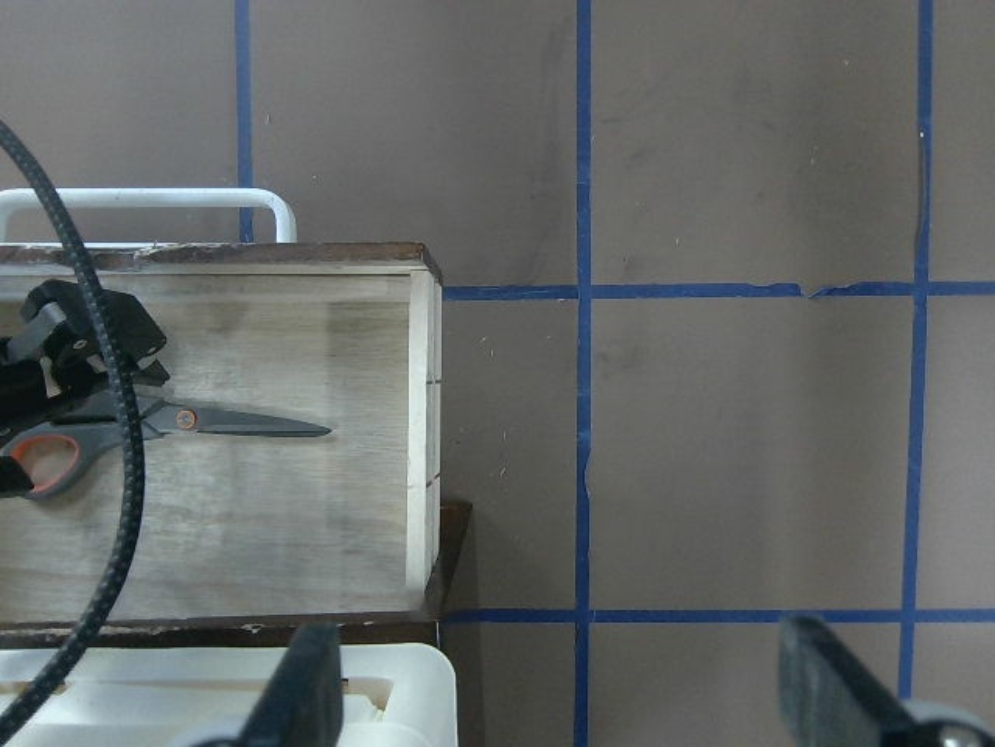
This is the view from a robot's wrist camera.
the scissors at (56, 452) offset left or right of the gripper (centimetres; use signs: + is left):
26.8
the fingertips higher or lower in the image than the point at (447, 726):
higher
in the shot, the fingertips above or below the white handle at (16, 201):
below
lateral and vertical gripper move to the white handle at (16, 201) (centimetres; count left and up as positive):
27.0, 12.6
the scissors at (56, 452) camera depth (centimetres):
41.2
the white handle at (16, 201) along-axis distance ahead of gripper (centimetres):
23.1
